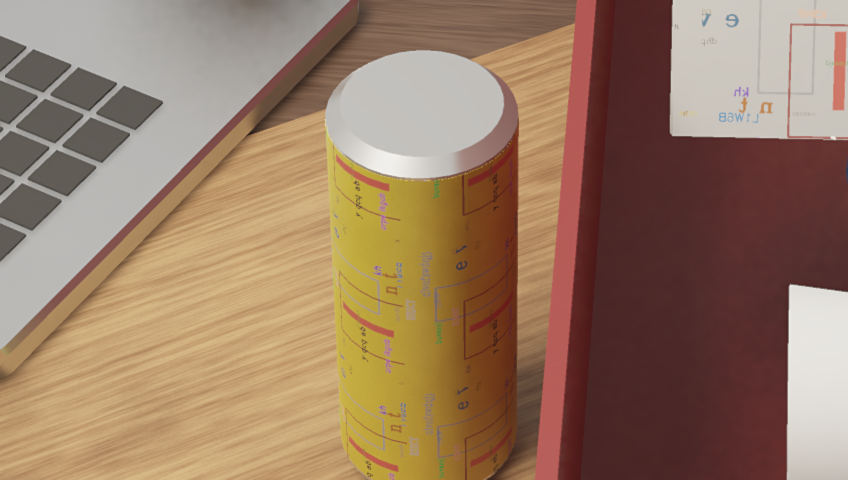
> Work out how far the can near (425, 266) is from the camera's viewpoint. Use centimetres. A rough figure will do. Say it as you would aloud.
eighty-six centimetres
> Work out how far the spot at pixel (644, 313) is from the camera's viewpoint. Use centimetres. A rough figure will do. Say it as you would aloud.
ninety-eight centimetres
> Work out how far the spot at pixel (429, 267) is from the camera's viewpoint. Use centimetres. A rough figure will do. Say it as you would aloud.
eighty-six centimetres
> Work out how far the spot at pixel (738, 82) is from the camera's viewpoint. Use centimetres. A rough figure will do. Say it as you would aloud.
eighty-three centimetres
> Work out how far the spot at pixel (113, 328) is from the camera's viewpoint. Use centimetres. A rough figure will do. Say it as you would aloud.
ninety-eight centimetres
